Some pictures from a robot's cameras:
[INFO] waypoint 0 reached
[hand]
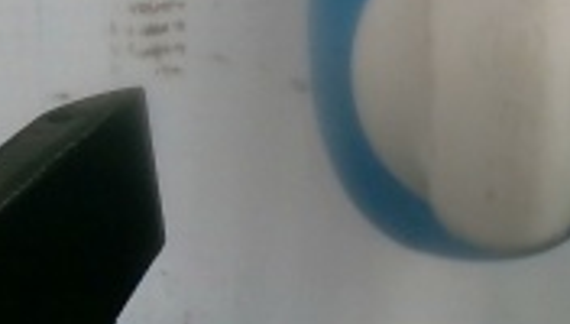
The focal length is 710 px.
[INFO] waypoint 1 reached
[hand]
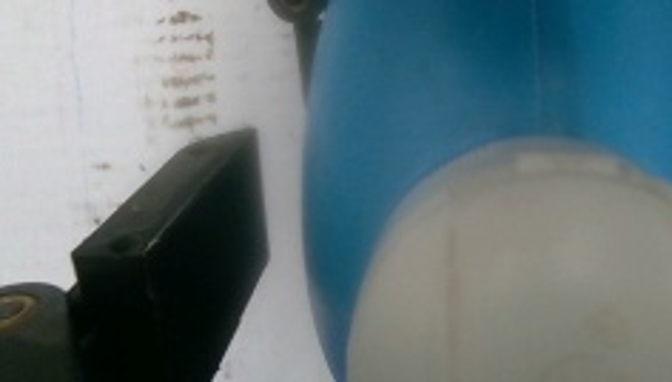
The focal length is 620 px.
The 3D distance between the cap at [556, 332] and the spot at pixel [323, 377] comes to 34.5 centimeters.
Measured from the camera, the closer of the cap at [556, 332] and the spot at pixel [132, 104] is the cap at [556, 332].
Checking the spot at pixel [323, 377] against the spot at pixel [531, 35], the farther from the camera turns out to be the spot at pixel [323, 377].
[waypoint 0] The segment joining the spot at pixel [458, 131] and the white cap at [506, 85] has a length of 0.7 centimeters.
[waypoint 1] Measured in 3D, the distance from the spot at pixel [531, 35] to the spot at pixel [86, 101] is 33.8 centimeters.
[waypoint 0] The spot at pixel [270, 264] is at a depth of 38.3 centimeters.
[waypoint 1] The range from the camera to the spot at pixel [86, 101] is 35.7 centimeters.
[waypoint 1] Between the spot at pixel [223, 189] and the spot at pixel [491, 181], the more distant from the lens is the spot at pixel [223, 189].
